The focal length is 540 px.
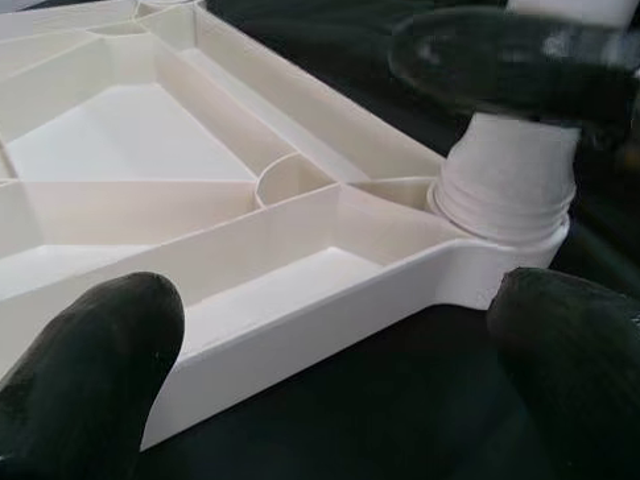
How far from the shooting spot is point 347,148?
28.6 cm

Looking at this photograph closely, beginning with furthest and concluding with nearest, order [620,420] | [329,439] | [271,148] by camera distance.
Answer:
[271,148], [329,439], [620,420]

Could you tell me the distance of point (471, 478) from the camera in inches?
6.75

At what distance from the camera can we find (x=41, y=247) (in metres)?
0.216

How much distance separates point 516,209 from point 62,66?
25.4 cm

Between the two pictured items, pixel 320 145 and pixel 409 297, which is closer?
pixel 409 297

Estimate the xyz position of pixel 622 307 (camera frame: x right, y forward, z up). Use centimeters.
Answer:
(4.1, 7.4, -0.9)

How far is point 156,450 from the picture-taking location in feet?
0.558

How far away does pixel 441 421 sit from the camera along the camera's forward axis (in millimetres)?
188

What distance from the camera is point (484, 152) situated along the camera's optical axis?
193 mm

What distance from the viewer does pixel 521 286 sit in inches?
3.63

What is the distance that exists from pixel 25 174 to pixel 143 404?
0.222m

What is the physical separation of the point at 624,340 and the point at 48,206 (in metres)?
0.207

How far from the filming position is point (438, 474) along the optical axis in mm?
173

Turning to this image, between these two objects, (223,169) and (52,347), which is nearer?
(52,347)

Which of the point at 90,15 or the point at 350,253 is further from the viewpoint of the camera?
the point at 90,15

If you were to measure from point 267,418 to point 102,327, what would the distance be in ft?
0.405

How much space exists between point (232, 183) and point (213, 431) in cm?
10.2

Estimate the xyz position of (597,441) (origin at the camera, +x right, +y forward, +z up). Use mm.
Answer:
(36, 70, -26)

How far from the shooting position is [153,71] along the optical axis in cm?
34.3

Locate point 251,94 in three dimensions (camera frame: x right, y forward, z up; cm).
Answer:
(-4.4, 34.3, 9.2)

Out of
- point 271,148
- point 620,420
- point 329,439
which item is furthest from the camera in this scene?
point 271,148

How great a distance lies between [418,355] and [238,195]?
99mm
